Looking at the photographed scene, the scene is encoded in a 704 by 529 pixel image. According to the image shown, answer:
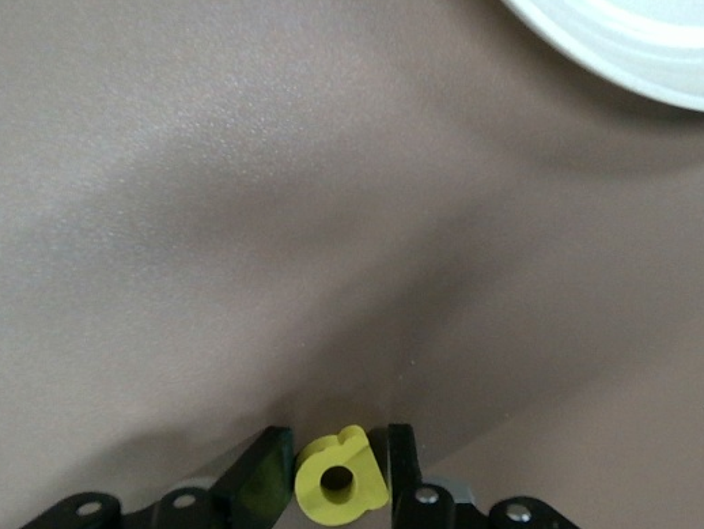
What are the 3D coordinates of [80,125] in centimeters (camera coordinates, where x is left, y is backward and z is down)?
(7.1, -13.8, -3.6)

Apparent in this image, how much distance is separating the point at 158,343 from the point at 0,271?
44 mm

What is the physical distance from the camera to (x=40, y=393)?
0.145m

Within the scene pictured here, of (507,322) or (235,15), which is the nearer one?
(235,15)

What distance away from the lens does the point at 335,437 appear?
158mm

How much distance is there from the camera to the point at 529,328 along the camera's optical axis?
165mm

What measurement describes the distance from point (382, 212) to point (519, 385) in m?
0.071

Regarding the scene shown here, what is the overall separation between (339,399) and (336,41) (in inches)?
4.06

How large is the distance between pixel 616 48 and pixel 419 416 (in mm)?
124

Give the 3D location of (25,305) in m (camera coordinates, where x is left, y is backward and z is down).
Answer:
(0.087, -0.142, 0.011)

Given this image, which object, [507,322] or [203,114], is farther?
[507,322]

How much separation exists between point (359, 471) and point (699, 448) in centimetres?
12.2

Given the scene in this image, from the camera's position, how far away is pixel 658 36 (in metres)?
0.154

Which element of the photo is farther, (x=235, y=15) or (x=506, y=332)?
(x=506, y=332)

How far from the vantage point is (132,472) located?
0.152 meters

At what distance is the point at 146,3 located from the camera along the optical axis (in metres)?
0.137

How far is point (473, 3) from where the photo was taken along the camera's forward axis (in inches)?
5.93

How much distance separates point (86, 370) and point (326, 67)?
107mm

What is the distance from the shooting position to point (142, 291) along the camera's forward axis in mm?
146

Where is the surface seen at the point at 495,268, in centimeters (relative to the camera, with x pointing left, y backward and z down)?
(-4.4, -16.0, 0.1)

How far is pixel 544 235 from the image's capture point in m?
0.161
